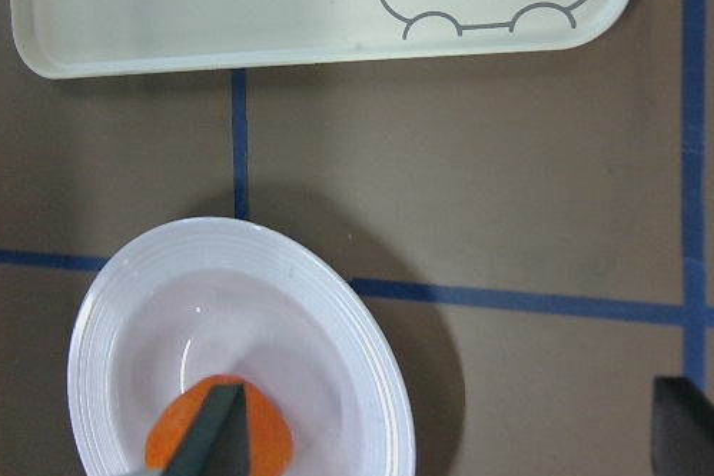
**Question:** What's the remaining forward stroke to the plate located at x=208, y=296? Answer in a sentence.
**Answer:** Depth-wise, along the approach, the plate located at x=208, y=296 lies in front of the fingers by 217 millimetres.

**Question:** Please report the left/right offset of the plate located at x=208, y=296 from the gripper. Answer in a sentence.
**Answer:** The lateral shift required before the jaws line up with the plate located at x=208, y=296 is 120 millimetres left.

